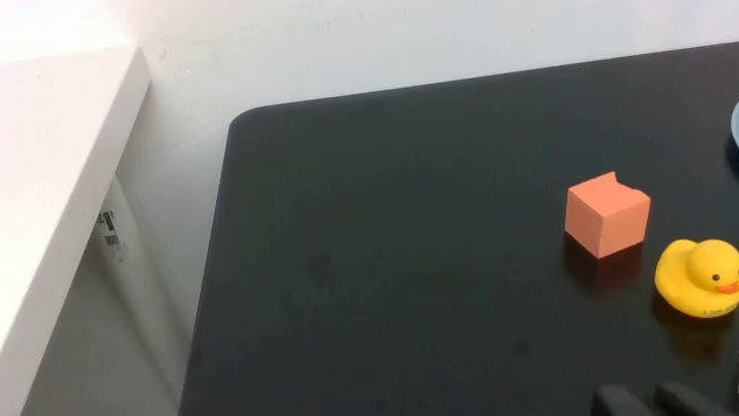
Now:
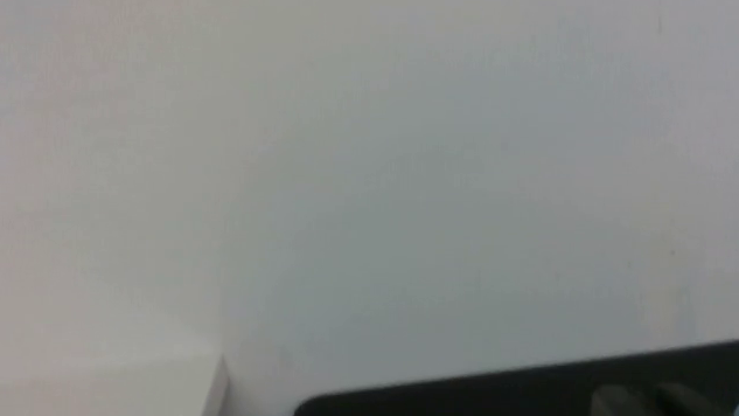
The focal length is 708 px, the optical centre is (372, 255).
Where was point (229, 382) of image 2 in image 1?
[150, 83]
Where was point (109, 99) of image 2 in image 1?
out of view
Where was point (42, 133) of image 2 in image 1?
out of view
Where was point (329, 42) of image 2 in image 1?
out of view
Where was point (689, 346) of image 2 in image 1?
[683, 50]
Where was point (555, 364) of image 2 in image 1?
[530, 69]
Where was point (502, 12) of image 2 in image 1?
out of view
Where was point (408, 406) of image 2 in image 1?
[359, 112]
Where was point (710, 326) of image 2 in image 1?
[710, 26]
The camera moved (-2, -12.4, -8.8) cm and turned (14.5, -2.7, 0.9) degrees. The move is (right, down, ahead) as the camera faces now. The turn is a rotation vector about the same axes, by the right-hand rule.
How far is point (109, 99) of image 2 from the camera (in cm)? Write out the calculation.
In image 1: out of view, so can't triangulate
Depth ≈ 64.7 cm
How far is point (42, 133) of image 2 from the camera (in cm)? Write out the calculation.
In image 1: out of view, so can't triangulate
Depth ≈ 65.9 cm
